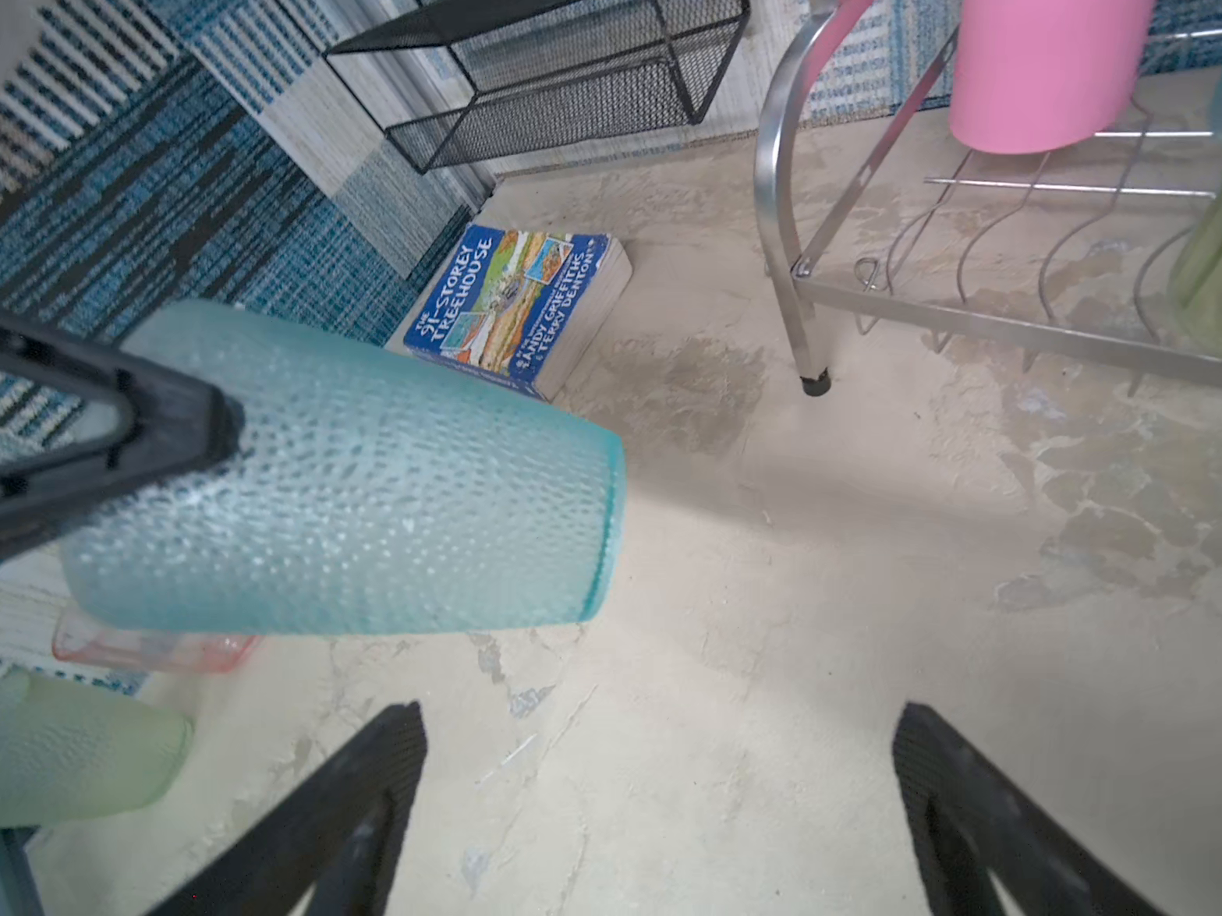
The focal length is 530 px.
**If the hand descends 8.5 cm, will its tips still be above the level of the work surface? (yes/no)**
yes

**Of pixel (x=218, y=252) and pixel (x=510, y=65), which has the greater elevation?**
pixel (x=218, y=252)

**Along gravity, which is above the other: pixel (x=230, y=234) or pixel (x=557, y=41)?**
pixel (x=230, y=234)

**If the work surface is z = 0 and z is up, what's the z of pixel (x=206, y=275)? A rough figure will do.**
13 cm

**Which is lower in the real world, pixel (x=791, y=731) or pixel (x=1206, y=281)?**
pixel (x=791, y=731)

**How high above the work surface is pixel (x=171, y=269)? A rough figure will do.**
15 cm

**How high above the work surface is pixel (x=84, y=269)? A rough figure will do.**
19 cm

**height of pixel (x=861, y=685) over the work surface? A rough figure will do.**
0 cm

